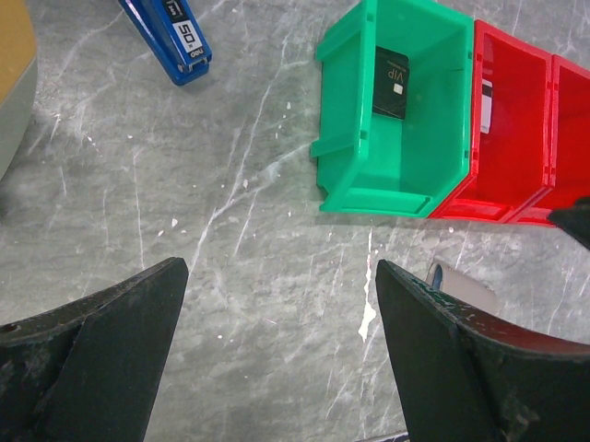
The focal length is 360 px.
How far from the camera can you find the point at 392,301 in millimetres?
131

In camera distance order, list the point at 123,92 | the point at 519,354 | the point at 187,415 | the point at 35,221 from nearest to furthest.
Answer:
the point at 519,354
the point at 35,221
the point at 123,92
the point at 187,415

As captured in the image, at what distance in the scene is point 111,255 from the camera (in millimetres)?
265

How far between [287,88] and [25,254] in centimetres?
24.2

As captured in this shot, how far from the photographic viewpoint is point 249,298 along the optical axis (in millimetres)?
313

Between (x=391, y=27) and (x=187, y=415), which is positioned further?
(x=391, y=27)

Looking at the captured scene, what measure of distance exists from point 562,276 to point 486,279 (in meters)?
0.174

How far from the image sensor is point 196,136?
0.291 m

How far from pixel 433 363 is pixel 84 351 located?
87mm

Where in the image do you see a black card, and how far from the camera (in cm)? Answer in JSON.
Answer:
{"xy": [392, 70], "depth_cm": 36.5}

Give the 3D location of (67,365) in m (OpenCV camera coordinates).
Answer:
(-0.049, 0.031, 0.077)

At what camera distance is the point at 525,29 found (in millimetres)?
479

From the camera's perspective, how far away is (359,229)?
36.2cm

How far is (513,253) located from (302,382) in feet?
1.091

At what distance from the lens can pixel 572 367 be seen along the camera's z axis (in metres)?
0.051

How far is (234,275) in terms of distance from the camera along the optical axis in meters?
0.307

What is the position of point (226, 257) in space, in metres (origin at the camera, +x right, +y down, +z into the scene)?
(-0.057, 0.028, 0.303)
